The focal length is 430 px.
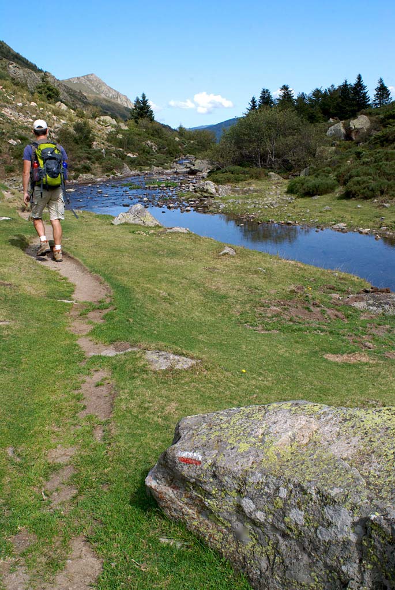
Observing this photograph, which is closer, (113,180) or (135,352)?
(135,352)

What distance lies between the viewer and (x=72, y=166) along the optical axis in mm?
61781

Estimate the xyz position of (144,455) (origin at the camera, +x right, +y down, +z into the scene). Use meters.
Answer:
(-0.73, 2.20, 5.83)

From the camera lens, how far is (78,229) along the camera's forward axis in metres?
22.0

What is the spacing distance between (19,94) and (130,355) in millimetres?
75667

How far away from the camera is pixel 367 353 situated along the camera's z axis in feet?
38.2

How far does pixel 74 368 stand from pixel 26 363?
0.91 m

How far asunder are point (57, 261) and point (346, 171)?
3828 cm

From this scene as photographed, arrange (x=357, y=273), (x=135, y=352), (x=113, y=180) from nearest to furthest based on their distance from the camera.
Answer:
(x=135, y=352)
(x=357, y=273)
(x=113, y=180)

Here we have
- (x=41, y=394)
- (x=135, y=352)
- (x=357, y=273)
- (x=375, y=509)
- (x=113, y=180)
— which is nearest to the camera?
(x=375, y=509)

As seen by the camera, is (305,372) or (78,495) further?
(305,372)

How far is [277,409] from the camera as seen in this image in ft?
15.1

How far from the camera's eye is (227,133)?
2813 inches

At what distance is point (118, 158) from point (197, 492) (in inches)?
3010

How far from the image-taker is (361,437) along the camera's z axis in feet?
12.9

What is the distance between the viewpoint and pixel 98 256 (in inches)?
674

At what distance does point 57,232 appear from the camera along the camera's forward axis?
1431 cm

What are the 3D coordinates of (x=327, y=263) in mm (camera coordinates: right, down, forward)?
(7608, -1868, 24828)

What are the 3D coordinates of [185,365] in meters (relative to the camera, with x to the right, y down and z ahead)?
(-0.24, 1.44, 8.68)

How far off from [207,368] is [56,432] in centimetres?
350

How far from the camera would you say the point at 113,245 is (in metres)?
19.7

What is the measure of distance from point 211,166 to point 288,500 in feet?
256
